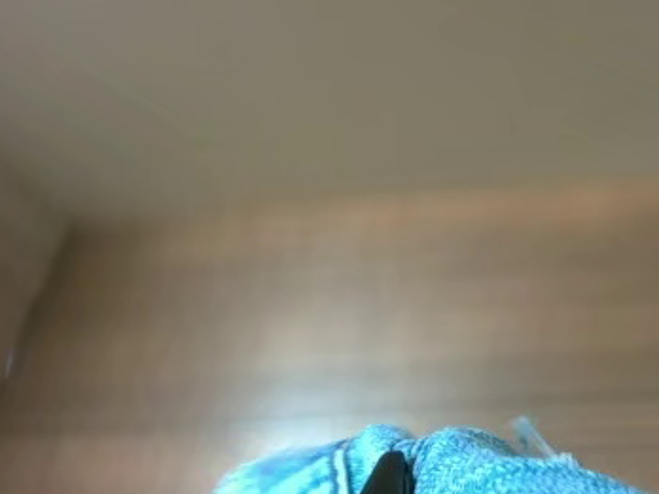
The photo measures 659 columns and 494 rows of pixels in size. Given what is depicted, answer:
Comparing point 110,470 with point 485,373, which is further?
point 110,470

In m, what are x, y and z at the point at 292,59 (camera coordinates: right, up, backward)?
(-0.028, 0.158, -0.537)

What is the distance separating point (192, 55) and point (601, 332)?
0.435 m

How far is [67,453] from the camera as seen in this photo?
2.248ft

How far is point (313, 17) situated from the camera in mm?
494

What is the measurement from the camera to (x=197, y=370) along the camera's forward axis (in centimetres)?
67.9

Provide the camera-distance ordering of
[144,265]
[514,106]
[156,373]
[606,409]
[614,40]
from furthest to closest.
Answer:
[144,265] > [156,373] > [514,106] > [606,409] > [614,40]

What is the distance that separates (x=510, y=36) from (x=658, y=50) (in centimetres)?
11.7

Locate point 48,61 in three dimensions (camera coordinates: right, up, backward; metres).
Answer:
(-0.243, 0.163, -0.596)

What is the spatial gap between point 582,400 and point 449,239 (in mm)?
220

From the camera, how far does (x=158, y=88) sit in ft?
1.974

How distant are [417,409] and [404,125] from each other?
10.45 inches

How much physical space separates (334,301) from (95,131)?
296 millimetres

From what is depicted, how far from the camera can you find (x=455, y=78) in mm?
518

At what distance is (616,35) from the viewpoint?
44.4 centimetres

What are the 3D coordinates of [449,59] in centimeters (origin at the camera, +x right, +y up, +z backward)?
(10.0, 15.4, -50.1)

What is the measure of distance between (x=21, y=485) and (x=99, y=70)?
427 mm

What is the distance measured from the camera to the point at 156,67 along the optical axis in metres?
0.577

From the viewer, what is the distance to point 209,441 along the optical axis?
62.6cm

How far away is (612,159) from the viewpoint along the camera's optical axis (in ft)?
1.856

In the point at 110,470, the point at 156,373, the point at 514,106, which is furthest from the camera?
the point at 156,373

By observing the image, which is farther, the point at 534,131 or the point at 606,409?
the point at 534,131

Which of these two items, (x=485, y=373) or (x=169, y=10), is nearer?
(x=169, y=10)
